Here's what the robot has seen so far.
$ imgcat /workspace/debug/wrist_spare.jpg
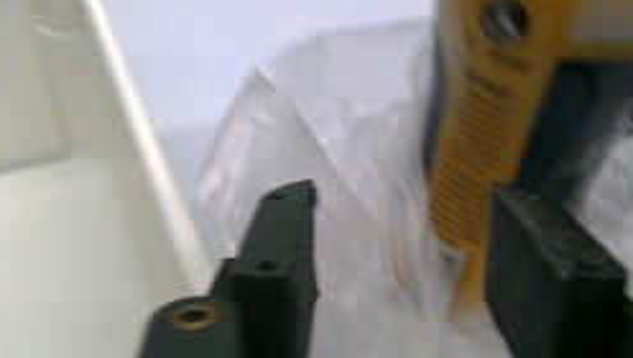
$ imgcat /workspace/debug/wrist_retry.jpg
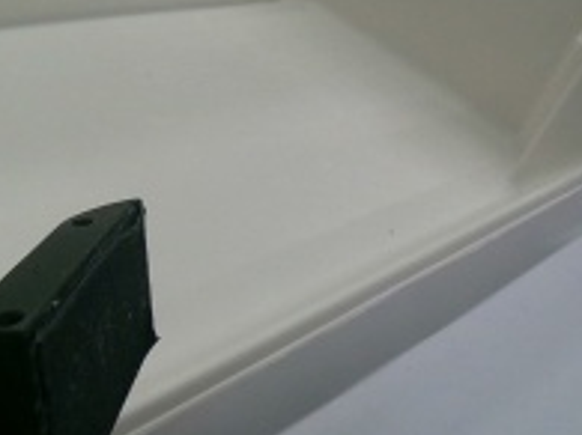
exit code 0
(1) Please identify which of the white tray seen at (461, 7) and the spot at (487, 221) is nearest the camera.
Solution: the spot at (487, 221)
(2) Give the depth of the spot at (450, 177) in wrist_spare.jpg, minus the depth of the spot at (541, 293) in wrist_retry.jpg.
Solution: -0.058 m
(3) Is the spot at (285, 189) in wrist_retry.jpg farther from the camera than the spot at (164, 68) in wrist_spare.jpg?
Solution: no
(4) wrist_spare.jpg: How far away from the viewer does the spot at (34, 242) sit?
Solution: 0.207 m
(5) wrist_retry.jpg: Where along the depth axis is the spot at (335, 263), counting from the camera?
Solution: 0.201 m
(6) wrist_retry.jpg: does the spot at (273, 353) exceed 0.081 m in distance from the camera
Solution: yes
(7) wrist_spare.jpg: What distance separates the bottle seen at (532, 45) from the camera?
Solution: 0.116 m
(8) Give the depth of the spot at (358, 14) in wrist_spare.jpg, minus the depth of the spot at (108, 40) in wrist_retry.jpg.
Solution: 0.074 m
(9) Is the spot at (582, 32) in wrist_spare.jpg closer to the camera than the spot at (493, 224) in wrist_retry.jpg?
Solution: yes
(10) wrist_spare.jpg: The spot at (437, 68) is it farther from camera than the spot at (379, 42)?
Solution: no
